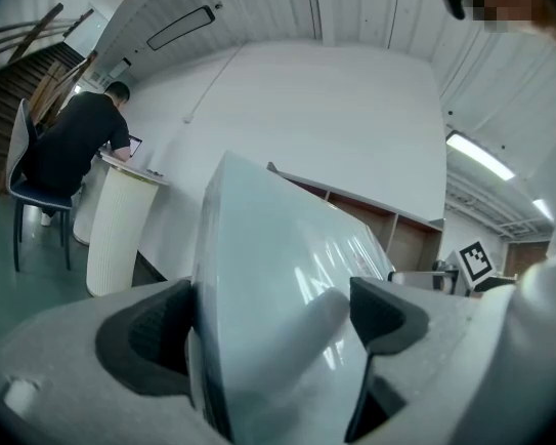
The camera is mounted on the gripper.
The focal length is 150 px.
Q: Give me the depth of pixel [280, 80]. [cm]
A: It's 92.9 cm away.
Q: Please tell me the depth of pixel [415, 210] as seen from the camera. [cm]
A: Estimated at 66.2 cm.
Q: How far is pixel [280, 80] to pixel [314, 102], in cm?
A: Looks like 39.4 cm.
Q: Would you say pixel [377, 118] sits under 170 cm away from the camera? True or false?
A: true
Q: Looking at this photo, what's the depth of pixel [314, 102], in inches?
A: Close to 33.3 in.
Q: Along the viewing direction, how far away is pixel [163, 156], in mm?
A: It's about 1128 mm away.
